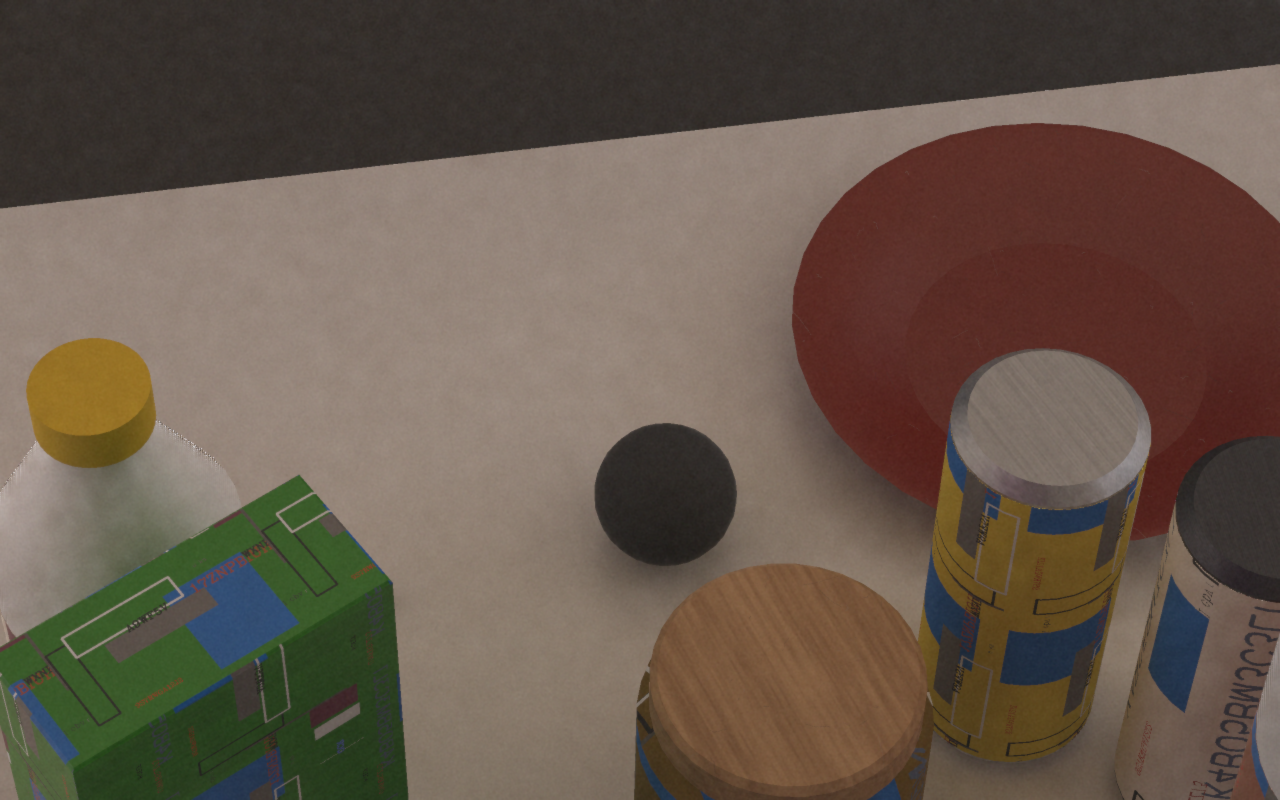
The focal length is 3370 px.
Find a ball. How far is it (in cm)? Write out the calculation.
Location: (665, 494)
Edge pixels: (615, 444), (715, 544)
Size in the image = √((715 - 615)² + (544 - 444)²) = 141 px
True size ≈ 4.2 cm
Distance from the camera = focal length · true size / size in the image = 3370 · 4.2 / 141 = 100.4 cm
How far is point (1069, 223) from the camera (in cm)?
109.9
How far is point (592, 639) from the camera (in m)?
1.00
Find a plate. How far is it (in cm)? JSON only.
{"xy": [1037, 275], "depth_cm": 108.9}
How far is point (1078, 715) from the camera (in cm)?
97.1
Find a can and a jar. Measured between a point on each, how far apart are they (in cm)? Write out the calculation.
Can: at (1029, 550), depth ≈ 89.3 cm
Jar: at (784, 694), depth ≈ 88.2 cm
Offset across the image ≈ 7.5 cm
Depth offset = 89.3 - 88.2 = 1.1 cm
Distance = √(offset across the image² + depth offset²) = √(7.5² + 1.1²) = 7.6 cm
